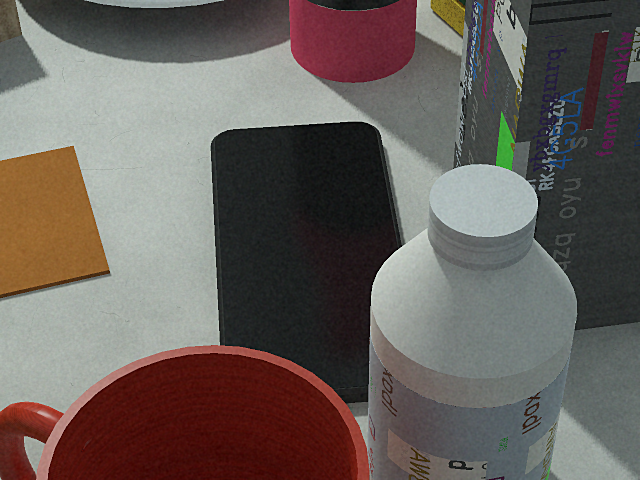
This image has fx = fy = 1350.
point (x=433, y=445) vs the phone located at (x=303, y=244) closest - point (x=433, y=445)
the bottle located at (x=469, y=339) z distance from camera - 14.9 inches
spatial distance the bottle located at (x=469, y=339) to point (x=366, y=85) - 10.6 inches
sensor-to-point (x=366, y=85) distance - 24.7 inches
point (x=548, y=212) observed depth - 18.5 inches
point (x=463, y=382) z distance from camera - 15.1 inches
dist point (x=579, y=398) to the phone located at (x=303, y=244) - 4.9 inches
